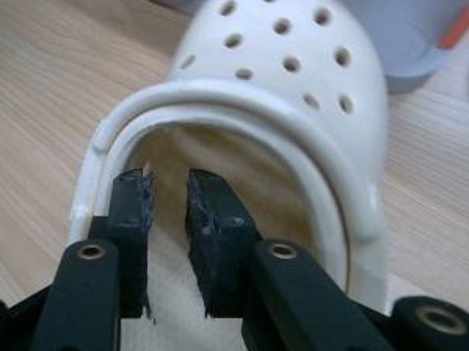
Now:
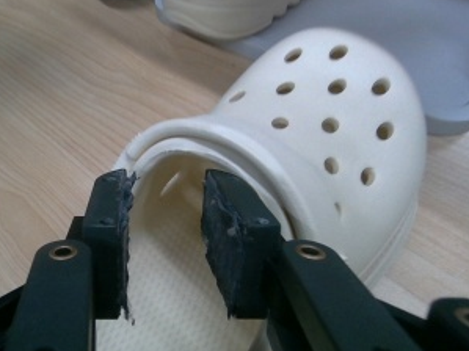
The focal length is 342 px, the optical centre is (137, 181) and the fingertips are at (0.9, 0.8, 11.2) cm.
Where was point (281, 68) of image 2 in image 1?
[221, 22]
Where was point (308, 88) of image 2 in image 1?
[255, 35]
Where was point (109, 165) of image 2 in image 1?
[59, 136]
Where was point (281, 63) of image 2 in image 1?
[219, 17]
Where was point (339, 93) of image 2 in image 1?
[286, 32]
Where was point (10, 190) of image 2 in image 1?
out of view
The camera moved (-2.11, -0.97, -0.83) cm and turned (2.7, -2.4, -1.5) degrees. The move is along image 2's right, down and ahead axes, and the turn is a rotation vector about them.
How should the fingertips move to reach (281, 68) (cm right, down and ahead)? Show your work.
Same point in image 1: (221, 22)
Lens distortion: small
With the camera's turn undone = (221, 22) rotated by (-2.7, 2.4, 1.5) degrees = (238, 42)
Parallax in x = 238 − 281 = -43 px
Pixels from centre = 238 − 137 = 101 px
Depth = (focal length × move right − pixels from centre × move ahead) ÷ parallax = (342 × (-2.11) − 101 × (-0.83)) ÷ (-43) = (-721.62 − (-83.83)) ÷ (-43) = -637.79 ÷ (-43) = 14.8 cm
Right of the camera = (x − centre x) × depth ÷ focal length = (281 − 137) × 14.8 ÷ 342 = 6.2 cm
Down from the camera = (y − centre y) × depth ÷ focal length = (68 − 181) × 14.8 ÷ 342 = -4.9 cm
Offset = (right, down, depth) − fingertips = (6.2, -4.9, 14.8) − (0.9, 0.8, 11.2) = (5.3, -5.7, 3.6) cm
Is that point where the fingertips would close? no
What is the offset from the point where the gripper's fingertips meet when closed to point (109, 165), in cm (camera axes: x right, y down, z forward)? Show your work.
Same point in image 1: (59, 136)
Lens distortion: small
With the camera's turn undone = (59, 136) rotated by (-2.7, 2.4, 1.5) degrees = (75, 151)
Parallax in x = 75 − 109 = -34 px
Pixels from centre = 75 − 137 = -62 px
Depth = (focal length × move right − pixels from centre × move ahead) ÷ parallax = (342 × (-2.11) − (-62) × (-0.83)) ÷ (-34) = (-721.62 − 51.46) ÷ (-34) = -773.08 ÷ (-34) = 22.7 cm
Right of the camera = (x − centre x) × depth ÷ focal length = (109 − 137) × 22.7 ÷ 342 = -1.9 cm
Down from the camera = (y − centre y) × depth ÷ focal length = (165 − 181) × 22.7 ÷ 342 = -1.1 cm
Offset = (right, down, depth) − fingertips = (-1.9, -1.1, 22.7) − (0.9, 0.8, 11.2) = (-2.8, -1.9, 11.5) cm
Is that point where the fingertips would close? no
